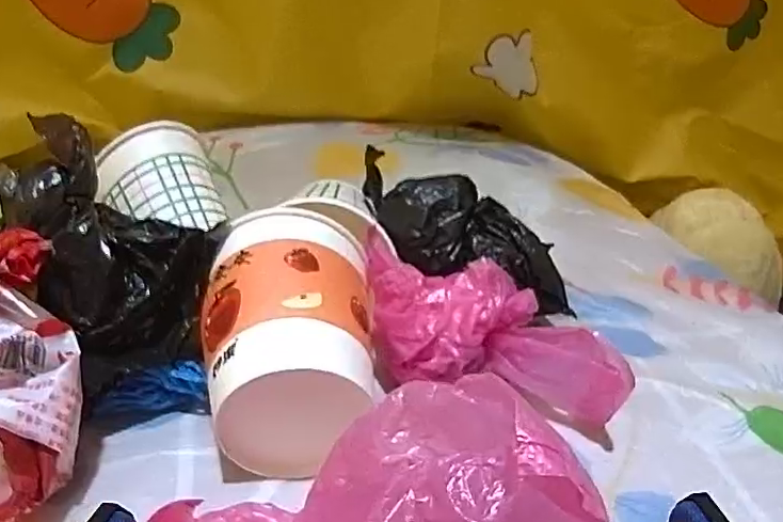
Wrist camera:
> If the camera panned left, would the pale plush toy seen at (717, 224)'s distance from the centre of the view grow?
yes
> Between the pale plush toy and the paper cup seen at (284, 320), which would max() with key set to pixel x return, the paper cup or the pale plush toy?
the pale plush toy
